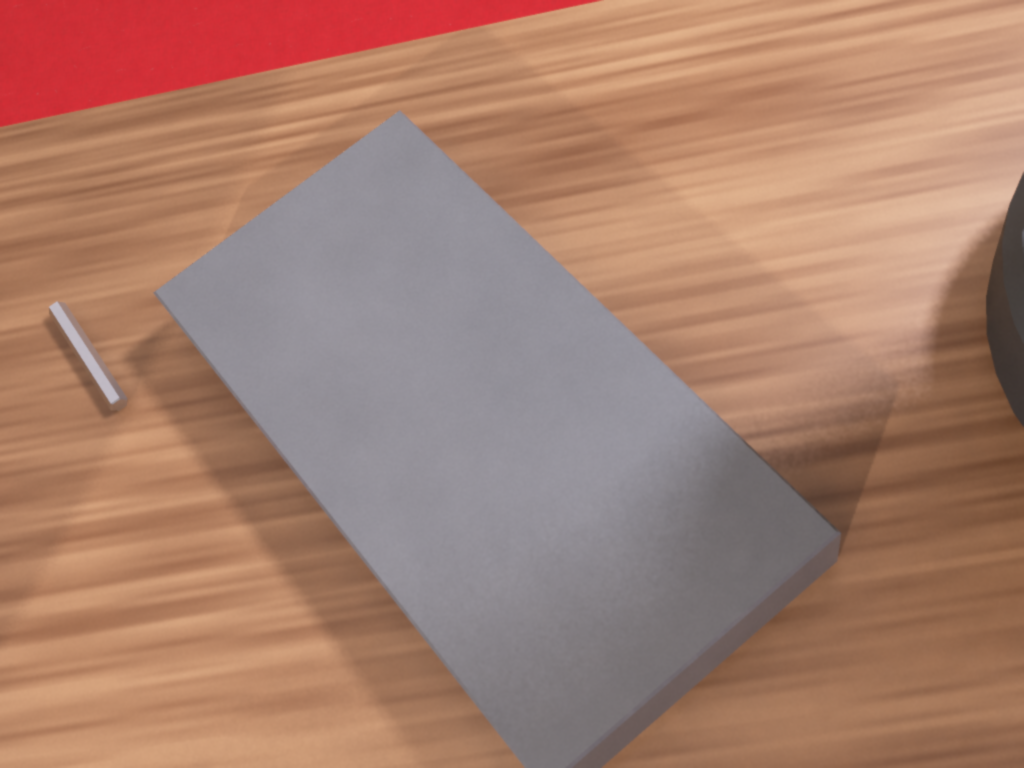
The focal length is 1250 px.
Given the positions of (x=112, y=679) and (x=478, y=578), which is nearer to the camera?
(x=478, y=578)

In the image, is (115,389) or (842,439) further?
(115,389)

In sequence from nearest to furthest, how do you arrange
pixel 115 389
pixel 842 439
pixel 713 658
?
pixel 713 658 < pixel 842 439 < pixel 115 389

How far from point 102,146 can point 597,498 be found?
0.22 m

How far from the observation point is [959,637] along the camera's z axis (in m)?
0.30

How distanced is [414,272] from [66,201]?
14.0 centimetres

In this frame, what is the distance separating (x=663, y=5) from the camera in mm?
408

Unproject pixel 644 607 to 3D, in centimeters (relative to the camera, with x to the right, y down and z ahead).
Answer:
(3.1, 5.3, 29.5)

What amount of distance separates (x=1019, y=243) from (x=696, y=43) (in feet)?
0.44

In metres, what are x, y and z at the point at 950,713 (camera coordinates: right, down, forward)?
(0.103, 0.077, 0.293)

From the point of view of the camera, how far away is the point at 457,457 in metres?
0.32

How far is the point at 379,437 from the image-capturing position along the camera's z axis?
0.33 metres

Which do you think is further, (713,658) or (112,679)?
(112,679)

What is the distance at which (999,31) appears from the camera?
37.9cm

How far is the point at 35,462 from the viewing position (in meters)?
0.37

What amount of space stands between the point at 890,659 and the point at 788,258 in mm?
117

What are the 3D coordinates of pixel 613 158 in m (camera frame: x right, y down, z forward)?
(0.031, -0.069, 0.383)

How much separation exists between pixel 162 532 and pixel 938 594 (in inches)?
8.19

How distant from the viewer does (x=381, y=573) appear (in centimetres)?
31.1

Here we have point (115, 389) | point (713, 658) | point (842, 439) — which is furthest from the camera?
point (115, 389)

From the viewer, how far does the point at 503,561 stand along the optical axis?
307 millimetres

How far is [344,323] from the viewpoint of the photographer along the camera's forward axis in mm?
347

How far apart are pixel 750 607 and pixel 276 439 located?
13.1 cm
